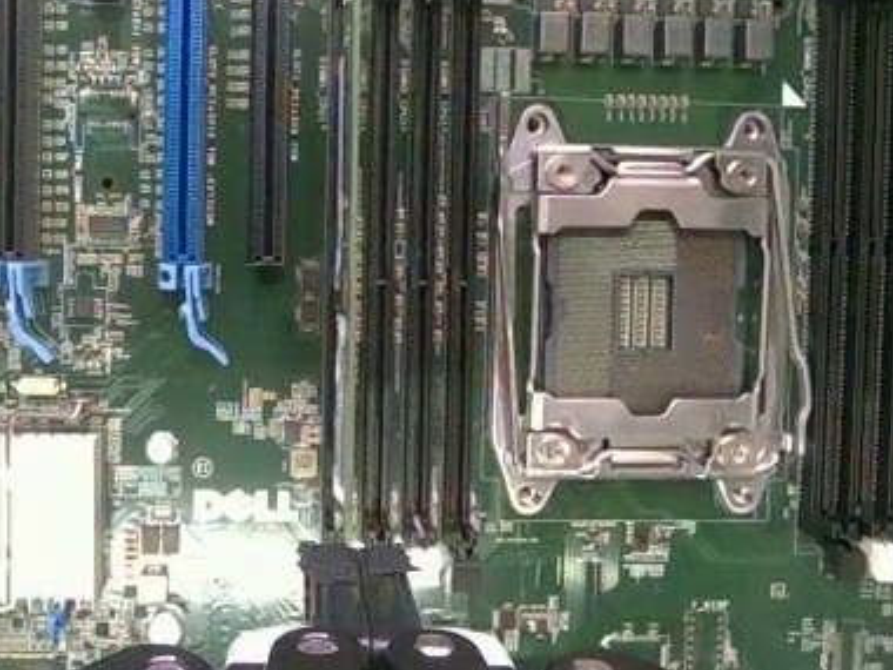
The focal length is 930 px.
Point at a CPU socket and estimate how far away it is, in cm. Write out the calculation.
Position in the image: (645, 332)
Opposite edges: (650, 149), (650, 478)
Span in the image = 478 − 149 = 329 px
Physical span ≈ 8.4 cm
Distance = focal length × physical span ÷ span in the image = 930 × 8.4 ÷ 329 = 23.7 cm
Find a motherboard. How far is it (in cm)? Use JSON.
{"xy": [358, 128], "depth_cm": 21.3}
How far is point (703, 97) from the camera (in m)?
0.24
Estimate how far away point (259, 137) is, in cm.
23.1
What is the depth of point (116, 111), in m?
0.23
